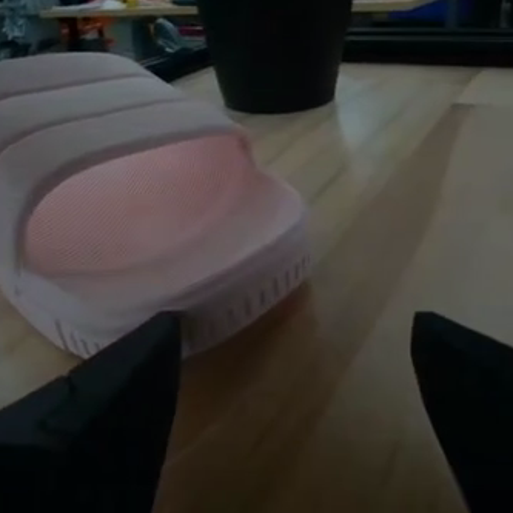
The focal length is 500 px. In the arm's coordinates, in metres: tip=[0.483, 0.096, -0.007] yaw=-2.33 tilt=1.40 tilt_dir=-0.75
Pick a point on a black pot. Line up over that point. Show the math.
Black pot: pixel (274, 13)
Going straight down, the gripper lands at: (301, 428)
Gap right in the image ≈ 0.006 m (as if seen from straight overhead; perspective puts the point's pixel left of the landing spot)
Gap up in the image ≈ 0.270 m
Image right, in the arm's axes = (cos(yaw), sin(yaw)) = (cos(-2.33), sin(-2.33)) = (-0.688, -0.725)
Image up, in the arm's axes = (-sin(yaw), cos(yaw)) = (0.725, -0.688)
Move = gap right · image right + gap up · image up = 0.006 · (-0.688, -0.725) + 0.270 · (0.725, -0.688) = (0.192, -0.190) m
New position = tip + move = (0.483, 0.096) + (0.192, -0.190) = (0.675, -0.094) m
Distance to move = √(0.192² + (-0.190)²) = 0.270 m
Already lined up (within 0.02 m)? 0.270 ≥ 0.02, so no
